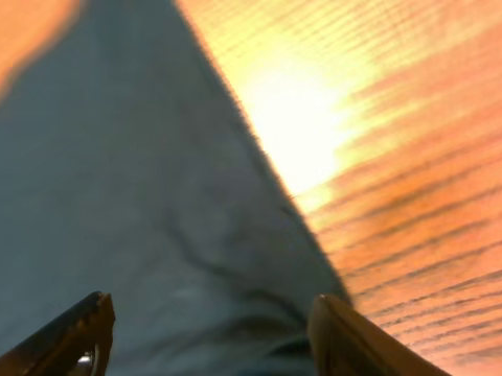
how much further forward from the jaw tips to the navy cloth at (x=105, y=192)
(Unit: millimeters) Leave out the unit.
106
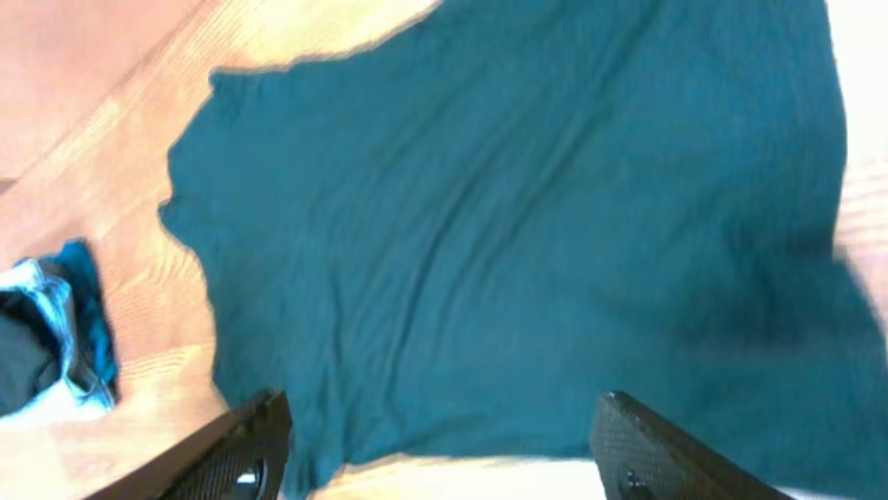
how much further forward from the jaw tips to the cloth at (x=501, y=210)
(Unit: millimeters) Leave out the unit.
271
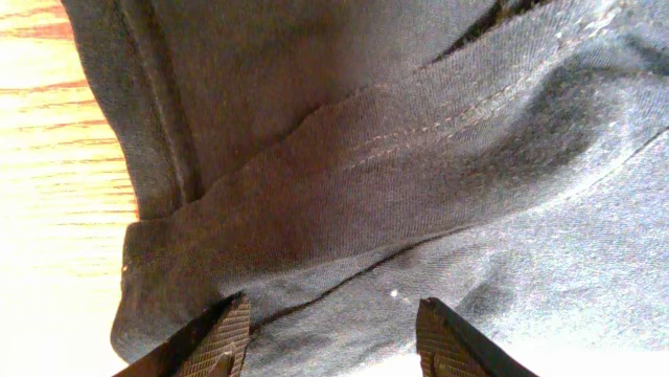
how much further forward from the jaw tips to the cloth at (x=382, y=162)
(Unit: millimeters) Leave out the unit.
18
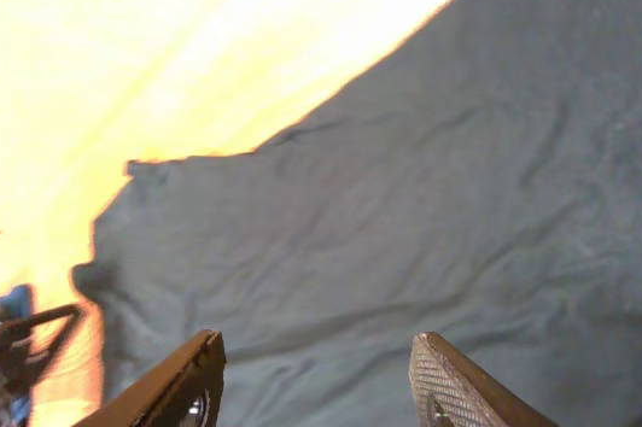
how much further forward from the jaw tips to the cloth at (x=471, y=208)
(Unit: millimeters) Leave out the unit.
139
